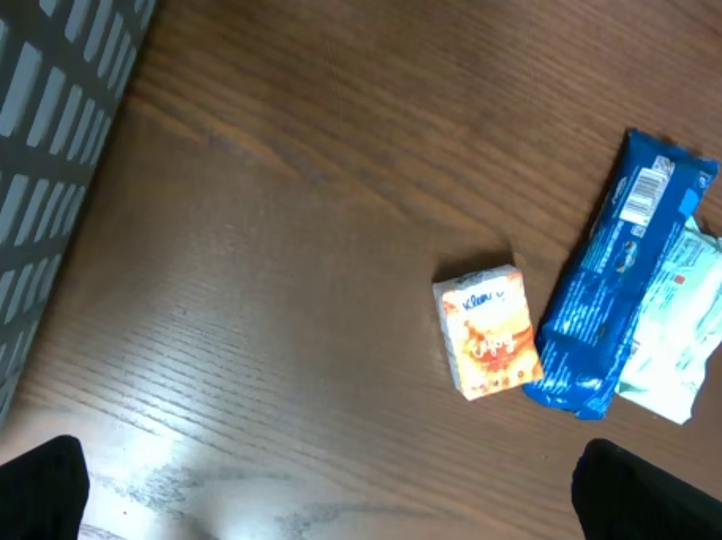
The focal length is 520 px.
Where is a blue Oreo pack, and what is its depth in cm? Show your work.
Pixel: (662, 180)
Endpoints: (556, 406), (676, 147)
Apparent span = √((676 - 556)² + (406 - 147)²) = 285 px
Real span ≈ 18.4 cm
Distance from the camera = focal length × real span / apparent span = 520 × 18.4 / 285 = 33.6 cm
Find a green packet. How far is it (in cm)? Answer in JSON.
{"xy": [705, 291], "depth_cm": 32.5}
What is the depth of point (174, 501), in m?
0.33
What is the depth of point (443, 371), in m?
0.34
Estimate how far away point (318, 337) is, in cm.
33.1
